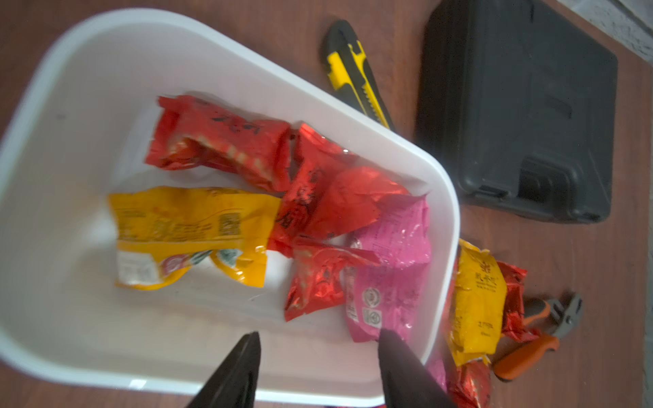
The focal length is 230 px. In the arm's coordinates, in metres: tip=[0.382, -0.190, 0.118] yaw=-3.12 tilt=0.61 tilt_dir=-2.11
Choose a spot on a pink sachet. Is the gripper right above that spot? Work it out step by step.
Pink sachet: pixel (388, 283)
Where the gripper would land: (279, 278)
Error right in the picture ~ 0.073 m
Error up in the picture ~ 0.001 m
Picture right, in the arm's axes = (cos(yaw), sin(yaw)) = (cos(-3.12), sin(-3.12)) = (-1.000, -0.022)
Picture up, in the arm's axes = (-sin(yaw), cos(yaw)) = (0.022, -1.000)
Move = error right * picture right + error up * picture up = 0.073 * (-1.000, -0.022) + 0.001 * (0.022, -1.000) = (-0.073, -0.003) m
Goal = tip + move = (0.382, -0.190) + (-0.073, -0.003) = (0.309, -0.193) m
Distance to move = sqrt((-0.073)**2 + (-0.003)**2) = 0.073 m
Lined up (within 0.02 m)? 0.073 >= 0.02, so no
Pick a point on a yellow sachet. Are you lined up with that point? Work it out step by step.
Yellow sachet: pixel (190, 226)
Where the gripper would land: (279, 278)
Error right in the picture ~ -0.059 m
Error up in the picture ~ 0.042 m
Picture right, in the arm's axes = (cos(yaw), sin(yaw)) = (cos(-3.12), sin(-3.12)) = (-1.000, -0.022)
Picture up, in the arm's axes = (-sin(yaw), cos(yaw)) = (0.022, -1.000)
Move = error right * picture right + error up * picture up = -0.059 * (-1.000, -0.022) + 0.042 * (0.022, -1.000) = (0.060, -0.041) m
Goal = tip + move = (0.382, -0.190) + (0.060, -0.041) = (0.442, -0.231) m
Distance to move = sqrt(0.060**2 + (-0.041)**2) = 0.073 m
Lined up (within 0.02 m)? 0.073 >= 0.02, so no
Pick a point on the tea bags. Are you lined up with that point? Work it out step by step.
Tea bags: pixel (219, 137)
Where the gripper would land: (279, 278)
Error right in the picture ~ -0.044 m
Error up in the picture ~ 0.091 m
Picture right, in the arm's axes = (cos(yaw), sin(yaw)) = (cos(-3.12), sin(-3.12)) = (-1.000, -0.022)
Picture up, in the arm's axes = (-sin(yaw), cos(yaw)) = (0.022, -1.000)
Move = error right * picture right + error up * picture up = -0.044 * (-1.000, -0.022) + 0.091 * (0.022, -1.000) = (0.046, -0.090) m
Goal = tip + move = (0.382, -0.190) + (0.046, -0.090) = (0.428, -0.280) m
Distance to move = sqrt(0.046**2 + (-0.090)**2) = 0.101 m
Lined up (within 0.02 m)? 0.101 >= 0.02, so no
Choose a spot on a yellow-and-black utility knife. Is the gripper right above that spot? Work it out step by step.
Yellow-and-black utility knife: pixel (353, 77)
Where the gripper would land: (279, 278)
Error right in the picture ~ 0.060 m
Error up in the picture ~ 0.163 m
Picture right, in the arm's axes = (cos(yaw), sin(yaw)) = (cos(-3.12), sin(-3.12)) = (-1.000, -0.022)
Picture up, in the arm's axes = (-sin(yaw), cos(yaw)) = (0.022, -1.000)
Move = error right * picture right + error up * picture up = 0.060 * (-1.000, -0.022) + 0.163 * (0.022, -1.000) = (-0.056, -0.164) m
Goal = tip + move = (0.382, -0.190) + (-0.056, -0.164) = (0.326, -0.354) m
Distance to move = sqrt((-0.056)**2 + (-0.164)**2) = 0.173 m
Lined up (within 0.02 m)? 0.173 >= 0.02, so no
